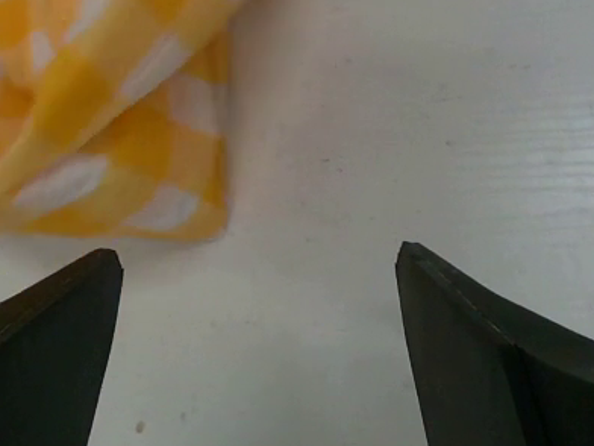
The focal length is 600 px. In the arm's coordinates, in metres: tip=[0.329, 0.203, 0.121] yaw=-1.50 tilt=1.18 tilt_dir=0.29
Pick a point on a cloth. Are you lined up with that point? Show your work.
Cloth: pixel (182, 178)
Going straight down, the gripper lands at: (374, 285)
Error right in the image ~ -0.066 m
Error up in the image ~ 0.043 m
Image right, in the arm's axes = (cos(yaw), sin(yaw)) = (cos(-1.50), sin(-1.50)) = (0.071, -0.997)
Image up, in the arm's axes = (-sin(yaw), cos(yaw)) = (0.997, 0.071)
Move = error right * image right + error up * image up = -0.066 * (0.071, -0.997) + 0.043 * (0.997, 0.071) = (0.038, 0.069) m
New position = tip + move = (0.329, 0.203) + (0.038, 0.069) = (0.367, 0.272) m
Distance to move = sqrt(0.038**2 + 0.069**2) = 0.079 m
Lined up (within 0.02 m)? 0.079 >= 0.02, so no
